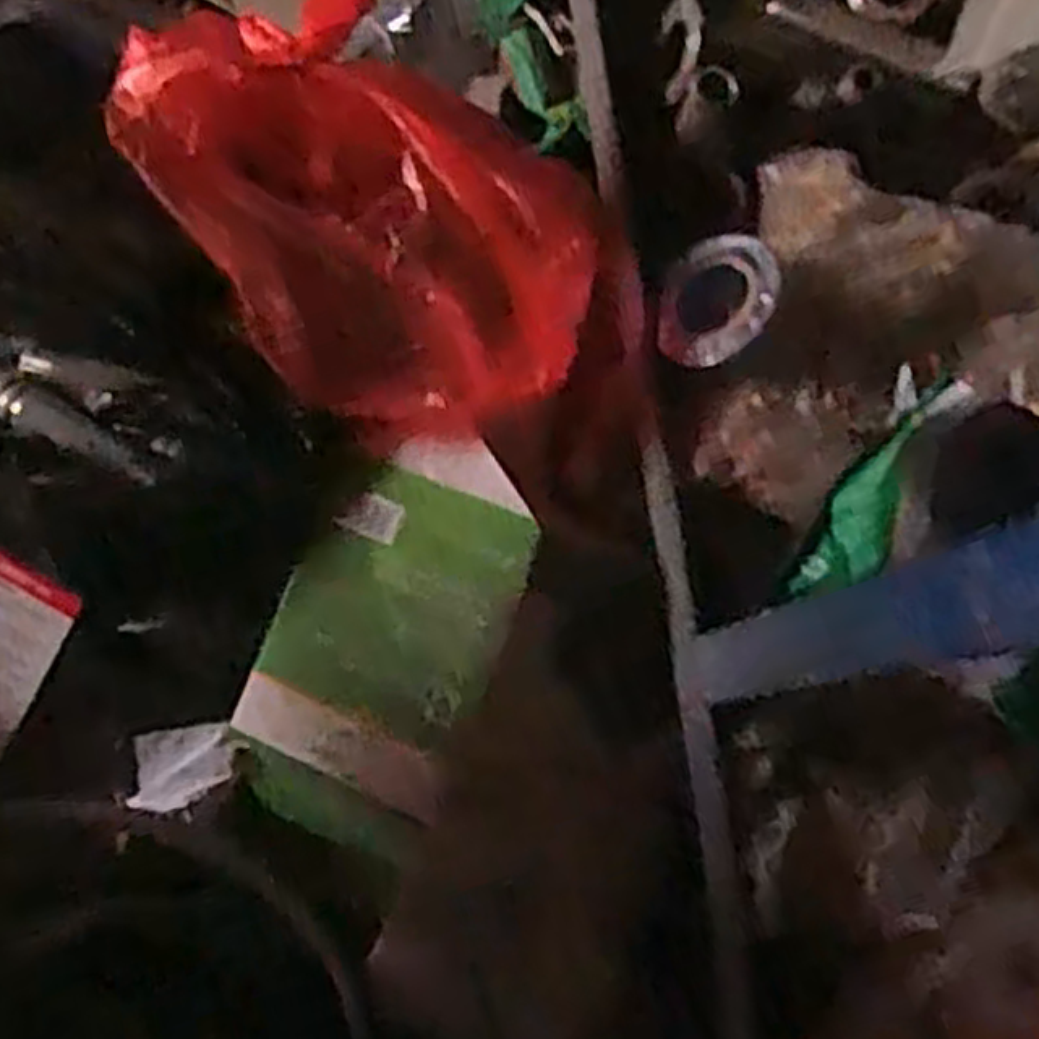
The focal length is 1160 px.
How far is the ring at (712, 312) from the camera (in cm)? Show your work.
Edges: (718, 236), (717, 370)
True span ≈ 5.7 cm
Apparent span = √((718 − 717)² + (370 − 236)²) = 134 px
Depth = focal length × true span / apparent span = 1160 × 5.7 / 134 = 49.3 cm
